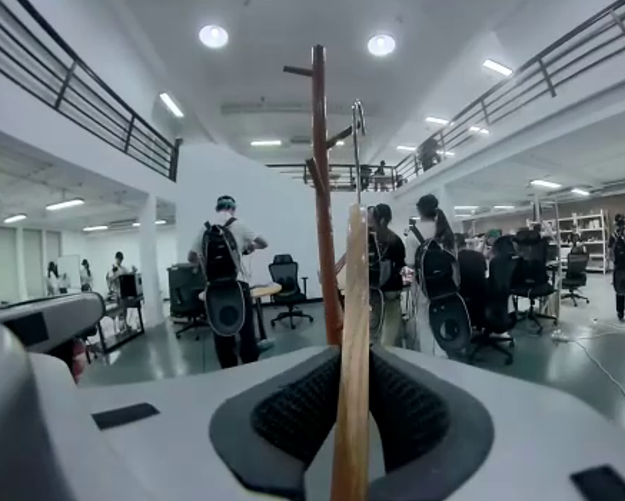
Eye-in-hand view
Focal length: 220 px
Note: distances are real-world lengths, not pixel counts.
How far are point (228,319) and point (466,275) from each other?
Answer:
2.35 m
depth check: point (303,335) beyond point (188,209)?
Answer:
no
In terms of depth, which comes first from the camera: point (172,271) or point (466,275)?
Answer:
point (466,275)
